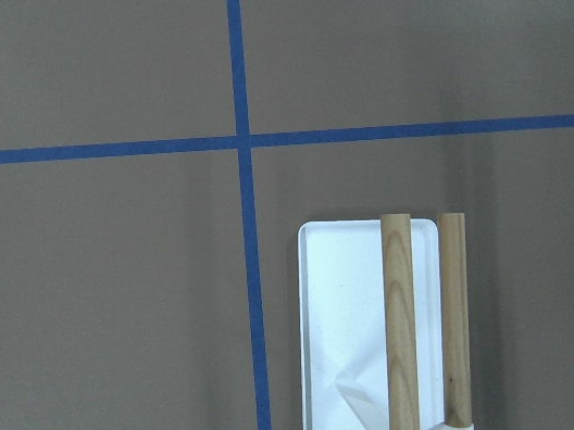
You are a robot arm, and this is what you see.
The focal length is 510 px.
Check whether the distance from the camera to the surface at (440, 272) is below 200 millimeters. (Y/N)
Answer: N
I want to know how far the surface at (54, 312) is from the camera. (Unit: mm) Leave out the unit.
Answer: 370
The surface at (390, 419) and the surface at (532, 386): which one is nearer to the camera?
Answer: surface at (390, 419)
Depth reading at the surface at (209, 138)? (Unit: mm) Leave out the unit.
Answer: 384
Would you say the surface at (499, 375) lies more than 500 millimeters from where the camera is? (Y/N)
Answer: N
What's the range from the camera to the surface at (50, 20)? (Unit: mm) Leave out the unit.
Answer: 377
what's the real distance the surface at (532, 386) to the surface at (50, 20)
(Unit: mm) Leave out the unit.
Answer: 464
